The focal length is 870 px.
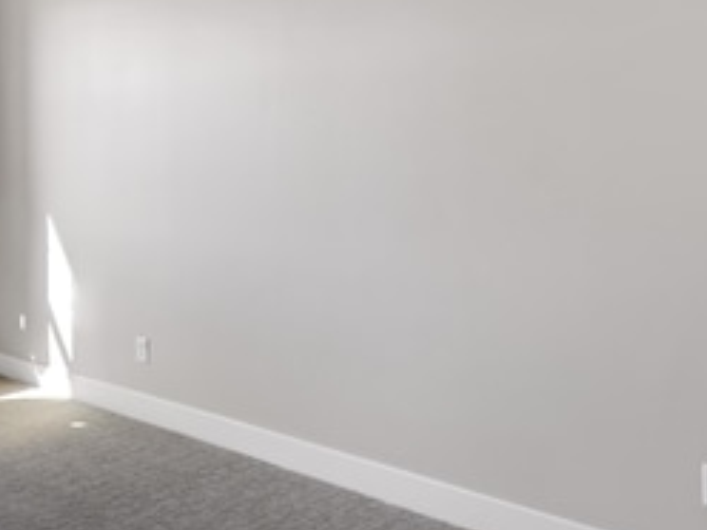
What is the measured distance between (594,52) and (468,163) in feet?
1.80

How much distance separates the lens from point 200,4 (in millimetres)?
3955

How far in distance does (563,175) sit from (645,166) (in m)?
0.25

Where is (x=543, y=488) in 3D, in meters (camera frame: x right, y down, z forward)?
(0.59, 0.74, 3.25)

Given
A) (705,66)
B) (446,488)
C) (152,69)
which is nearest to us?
(705,66)

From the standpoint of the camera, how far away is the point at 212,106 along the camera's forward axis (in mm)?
3957

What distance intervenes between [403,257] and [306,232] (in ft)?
1.51

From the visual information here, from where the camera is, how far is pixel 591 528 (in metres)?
3.16

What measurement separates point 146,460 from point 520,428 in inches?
61.3

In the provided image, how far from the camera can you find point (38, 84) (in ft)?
15.4

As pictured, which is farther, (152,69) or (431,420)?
(152,69)

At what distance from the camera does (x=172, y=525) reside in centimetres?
314

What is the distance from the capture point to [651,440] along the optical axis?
305 centimetres

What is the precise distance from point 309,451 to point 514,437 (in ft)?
2.94

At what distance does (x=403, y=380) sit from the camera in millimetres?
3520

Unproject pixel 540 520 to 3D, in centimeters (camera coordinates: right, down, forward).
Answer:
(58, 84, 325)

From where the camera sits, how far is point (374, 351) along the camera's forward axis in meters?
3.58

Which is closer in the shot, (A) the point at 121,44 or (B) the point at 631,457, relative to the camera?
(B) the point at 631,457

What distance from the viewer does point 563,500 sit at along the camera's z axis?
10.5 feet

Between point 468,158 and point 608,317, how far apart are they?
699 millimetres

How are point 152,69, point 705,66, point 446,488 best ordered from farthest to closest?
point 152,69
point 446,488
point 705,66

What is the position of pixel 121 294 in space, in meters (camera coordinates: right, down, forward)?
(-1.21, 0.16, 4.41)

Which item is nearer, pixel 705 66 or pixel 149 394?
pixel 705 66
